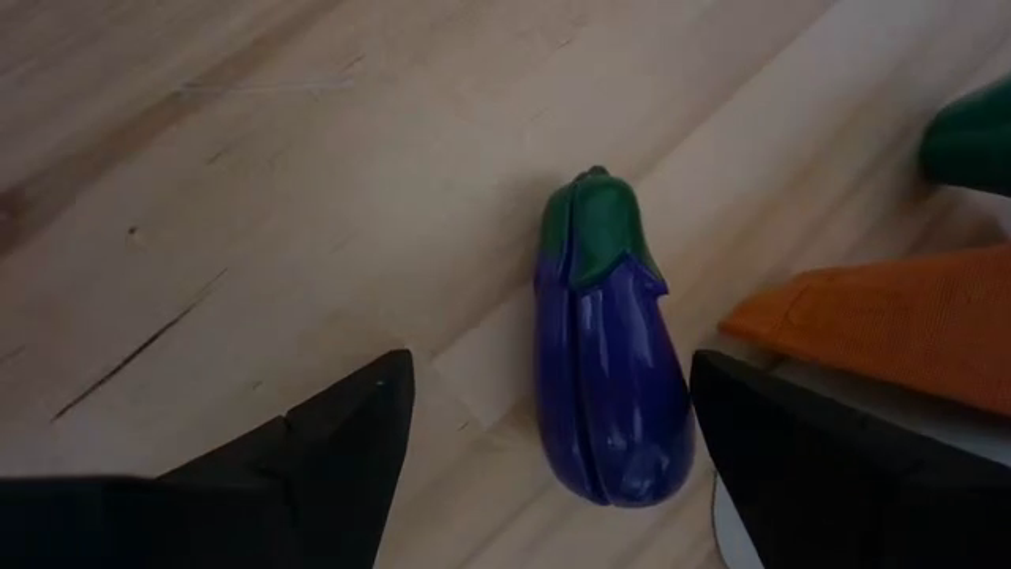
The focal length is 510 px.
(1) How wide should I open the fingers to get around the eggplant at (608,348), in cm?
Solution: 2.6
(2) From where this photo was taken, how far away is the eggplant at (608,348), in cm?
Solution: 9.4
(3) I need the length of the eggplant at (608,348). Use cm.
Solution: 6.4
